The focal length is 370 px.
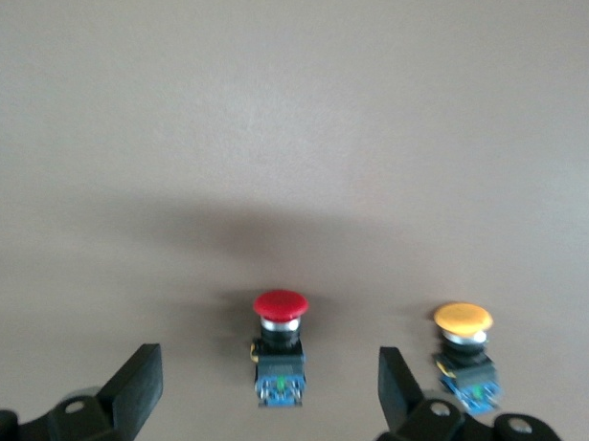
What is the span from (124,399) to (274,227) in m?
0.175

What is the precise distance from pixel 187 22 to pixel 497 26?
22.6cm

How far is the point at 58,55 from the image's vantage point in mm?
253

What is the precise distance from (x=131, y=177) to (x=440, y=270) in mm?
245

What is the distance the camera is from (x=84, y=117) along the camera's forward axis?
259 mm

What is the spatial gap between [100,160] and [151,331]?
0.434 feet

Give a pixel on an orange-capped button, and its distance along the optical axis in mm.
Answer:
(464, 349), 276 mm

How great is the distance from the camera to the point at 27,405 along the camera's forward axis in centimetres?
28.2

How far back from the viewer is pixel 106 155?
26.3 cm

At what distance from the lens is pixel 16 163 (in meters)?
0.259

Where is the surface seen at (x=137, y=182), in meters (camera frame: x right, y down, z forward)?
(-0.113, -0.028, 0.267)

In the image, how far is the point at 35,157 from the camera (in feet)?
0.852

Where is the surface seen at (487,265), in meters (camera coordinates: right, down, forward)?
(0.155, 0.036, 0.295)

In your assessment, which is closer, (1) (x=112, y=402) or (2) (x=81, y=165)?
(1) (x=112, y=402)

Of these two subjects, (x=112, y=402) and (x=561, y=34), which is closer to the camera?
(x=112, y=402)

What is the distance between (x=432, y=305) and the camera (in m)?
0.296

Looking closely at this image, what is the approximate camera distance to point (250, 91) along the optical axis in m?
0.265

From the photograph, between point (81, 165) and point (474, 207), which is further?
point (474, 207)

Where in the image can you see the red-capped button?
(279, 345)
